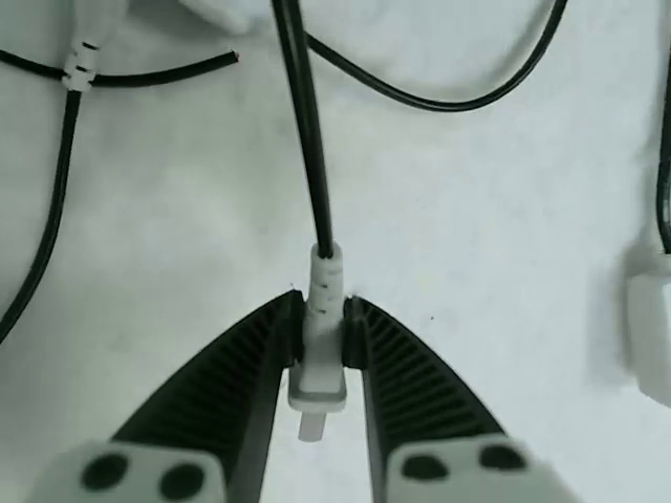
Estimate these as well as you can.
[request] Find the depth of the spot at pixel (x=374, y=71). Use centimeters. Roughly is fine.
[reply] That's 16 centimeters.
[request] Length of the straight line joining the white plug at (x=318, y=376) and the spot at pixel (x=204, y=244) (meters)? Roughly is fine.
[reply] Looks like 0.07 meters.
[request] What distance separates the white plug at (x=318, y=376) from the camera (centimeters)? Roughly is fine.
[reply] About 13 centimeters.
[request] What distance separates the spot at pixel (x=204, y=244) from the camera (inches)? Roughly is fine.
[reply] That's 7 inches.
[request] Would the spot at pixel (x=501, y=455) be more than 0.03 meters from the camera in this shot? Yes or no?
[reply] yes
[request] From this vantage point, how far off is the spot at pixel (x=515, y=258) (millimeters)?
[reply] Somewhere near 182 millimeters.
